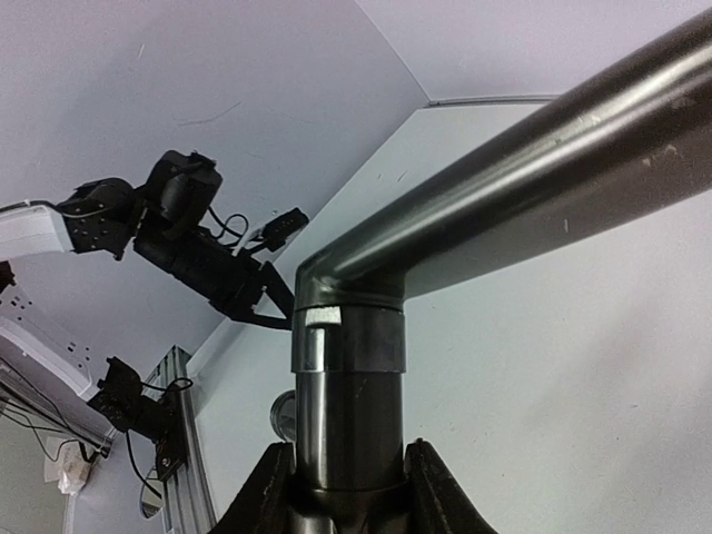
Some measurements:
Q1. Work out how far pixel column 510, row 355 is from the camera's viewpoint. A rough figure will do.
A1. 29 cm

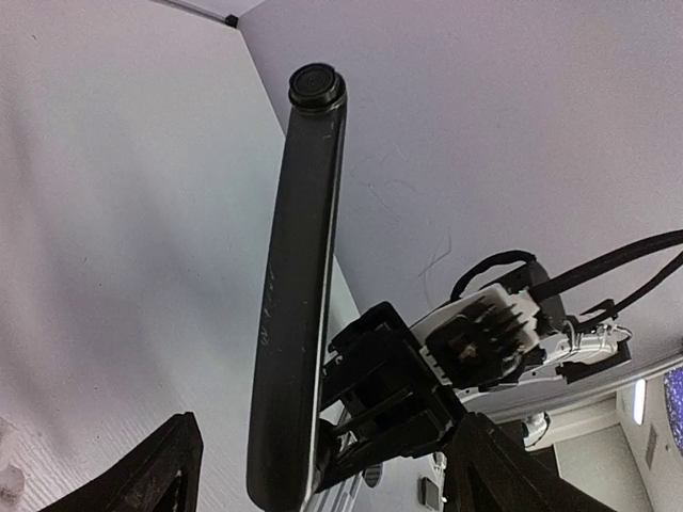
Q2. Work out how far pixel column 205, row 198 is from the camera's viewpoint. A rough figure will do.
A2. 41 cm

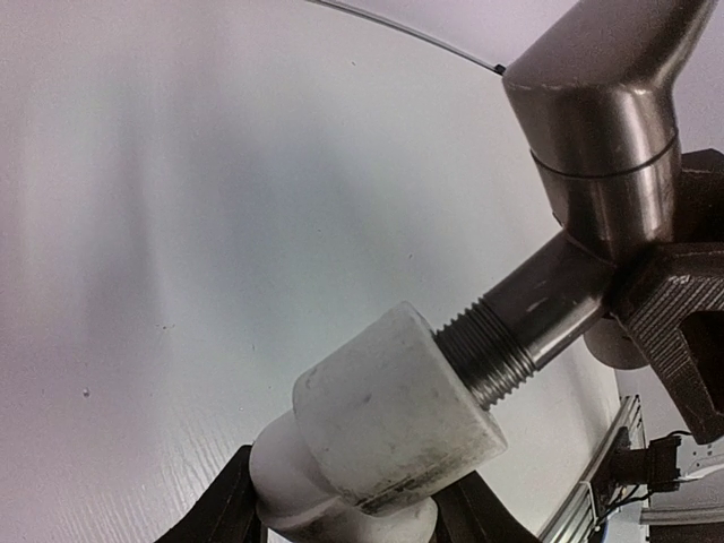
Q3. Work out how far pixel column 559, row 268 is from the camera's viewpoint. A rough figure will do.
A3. 6 cm

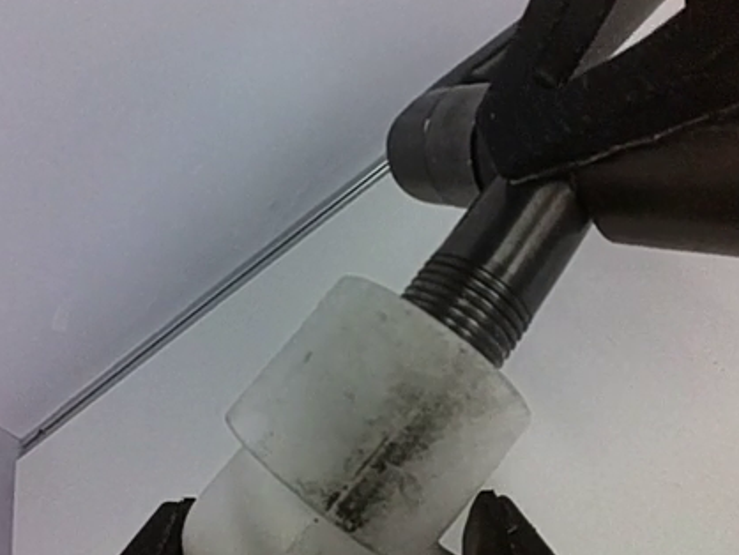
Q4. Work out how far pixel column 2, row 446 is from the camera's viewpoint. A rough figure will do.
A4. 56 cm

